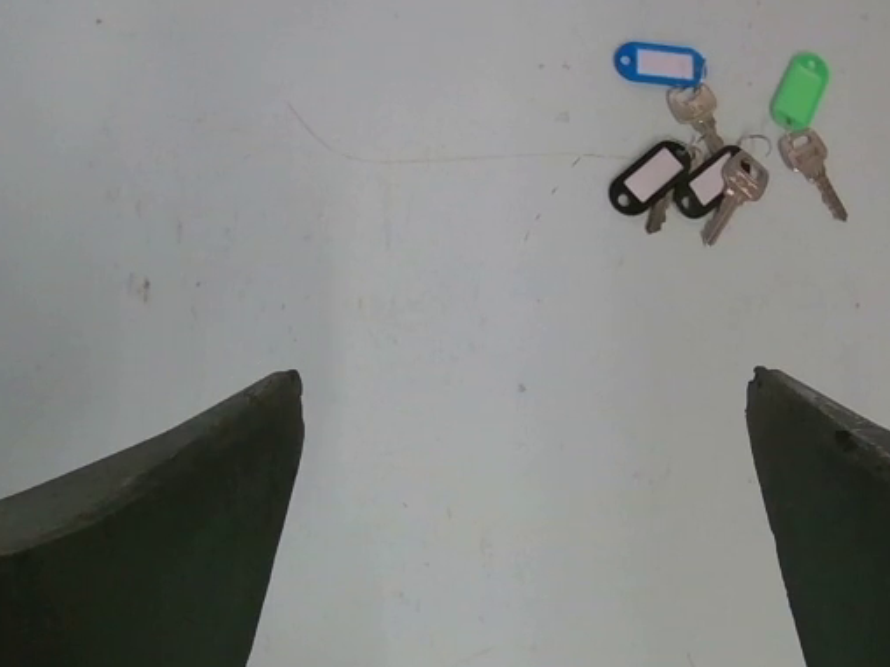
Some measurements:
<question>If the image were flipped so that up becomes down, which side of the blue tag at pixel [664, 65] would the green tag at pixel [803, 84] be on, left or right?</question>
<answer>right</answer>
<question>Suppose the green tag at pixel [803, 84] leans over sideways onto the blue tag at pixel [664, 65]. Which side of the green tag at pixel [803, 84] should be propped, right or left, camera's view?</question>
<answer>left</answer>
